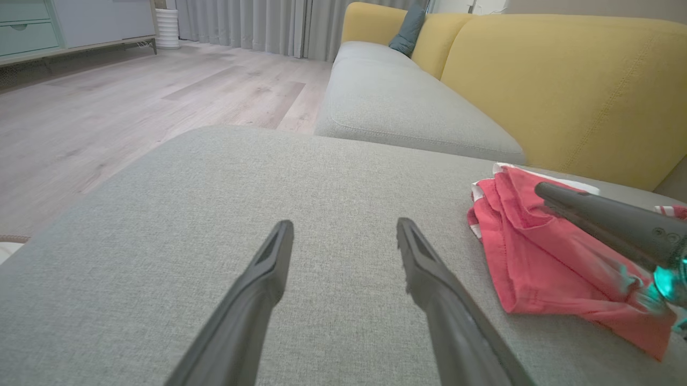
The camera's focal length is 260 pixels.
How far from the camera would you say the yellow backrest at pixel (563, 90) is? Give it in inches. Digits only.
25.3
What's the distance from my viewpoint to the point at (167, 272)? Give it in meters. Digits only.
0.202
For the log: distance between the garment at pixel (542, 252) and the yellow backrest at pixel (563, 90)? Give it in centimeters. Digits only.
67.1
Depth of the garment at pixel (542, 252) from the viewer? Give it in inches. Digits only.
8.3
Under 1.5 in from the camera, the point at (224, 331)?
no
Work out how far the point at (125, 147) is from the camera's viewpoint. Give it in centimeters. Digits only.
102.9
